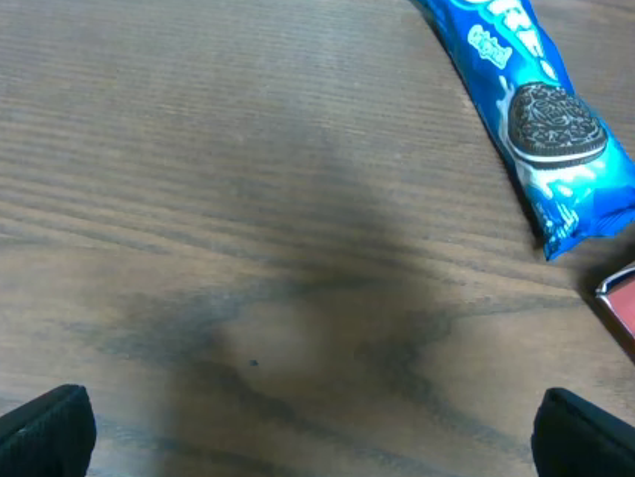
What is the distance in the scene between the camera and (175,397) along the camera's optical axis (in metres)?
0.18

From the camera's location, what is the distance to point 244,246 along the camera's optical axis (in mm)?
213

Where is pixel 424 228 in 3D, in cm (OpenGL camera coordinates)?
(4.9, 0.4, -22.4)

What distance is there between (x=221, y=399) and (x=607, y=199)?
0.18 metres

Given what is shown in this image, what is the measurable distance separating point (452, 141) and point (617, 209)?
8.2 centimetres

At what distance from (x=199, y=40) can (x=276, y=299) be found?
0.15 m

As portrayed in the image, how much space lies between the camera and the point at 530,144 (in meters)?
0.21

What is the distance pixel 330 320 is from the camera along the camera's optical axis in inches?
7.97

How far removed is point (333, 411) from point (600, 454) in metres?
0.12

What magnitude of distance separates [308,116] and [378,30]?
7.5 centimetres

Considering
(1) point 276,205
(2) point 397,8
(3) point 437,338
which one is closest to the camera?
(3) point 437,338

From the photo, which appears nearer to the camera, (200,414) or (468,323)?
(200,414)

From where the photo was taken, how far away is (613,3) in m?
0.30

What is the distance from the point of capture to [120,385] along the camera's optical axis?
0.607 ft

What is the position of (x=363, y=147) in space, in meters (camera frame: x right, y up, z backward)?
(0.023, 0.045, -0.240)

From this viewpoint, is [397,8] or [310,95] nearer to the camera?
[310,95]

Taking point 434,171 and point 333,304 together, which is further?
point 434,171

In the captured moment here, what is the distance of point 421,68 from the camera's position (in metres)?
0.27

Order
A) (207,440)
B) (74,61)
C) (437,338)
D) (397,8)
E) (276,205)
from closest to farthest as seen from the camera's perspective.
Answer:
(207,440), (437,338), (276,205), (74,61), (397,8)

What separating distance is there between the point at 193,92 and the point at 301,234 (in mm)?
97

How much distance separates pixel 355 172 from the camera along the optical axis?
9.21 inches

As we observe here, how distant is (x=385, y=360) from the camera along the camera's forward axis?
197mm

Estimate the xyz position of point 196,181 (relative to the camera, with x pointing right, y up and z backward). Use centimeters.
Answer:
(-5.7, 2.7, -22.5)
